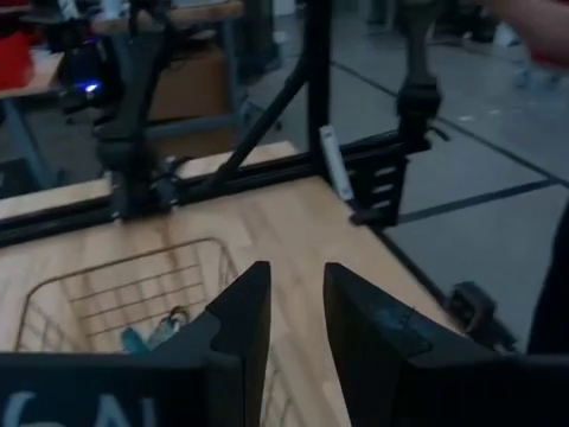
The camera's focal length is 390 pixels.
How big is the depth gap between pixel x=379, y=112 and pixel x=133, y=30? Pixel x=379, y=112 is farther by 2.66 m.
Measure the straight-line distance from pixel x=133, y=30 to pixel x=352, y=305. About 0.84 m.
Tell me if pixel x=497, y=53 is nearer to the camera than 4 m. no
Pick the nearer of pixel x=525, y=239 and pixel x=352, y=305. It looks like pixel x=352, y=305 is nearer.
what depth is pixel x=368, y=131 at Depth: 3.11 m.
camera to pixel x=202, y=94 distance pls I'd say 2.40 m.
